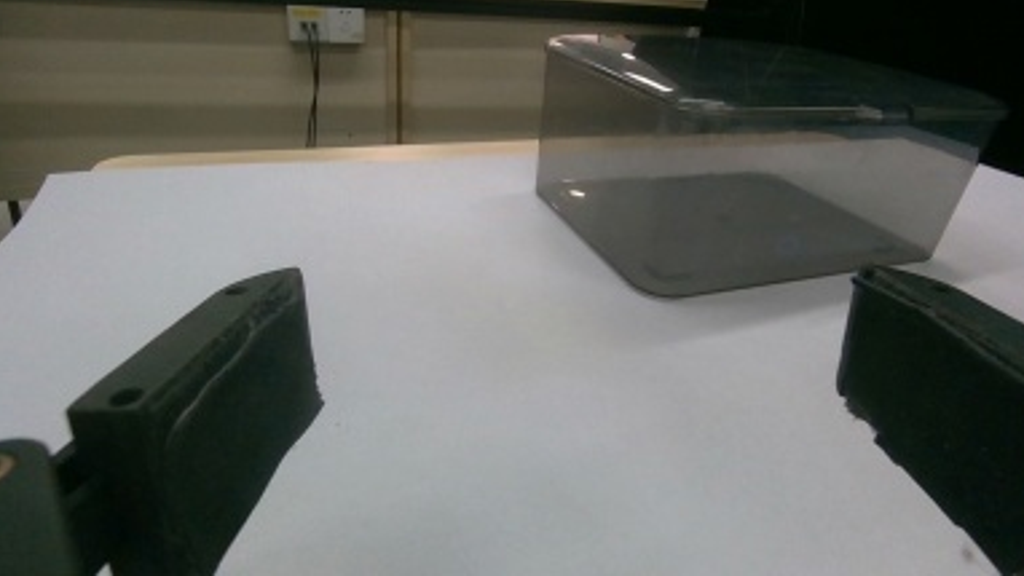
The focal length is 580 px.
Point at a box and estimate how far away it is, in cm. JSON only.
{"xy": [751, 164], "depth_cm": 27.3}
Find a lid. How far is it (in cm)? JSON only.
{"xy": [776, 87], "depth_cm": 28.6}
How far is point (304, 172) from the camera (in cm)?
40.4
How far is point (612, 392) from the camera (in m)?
0.234
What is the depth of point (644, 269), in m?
0.296
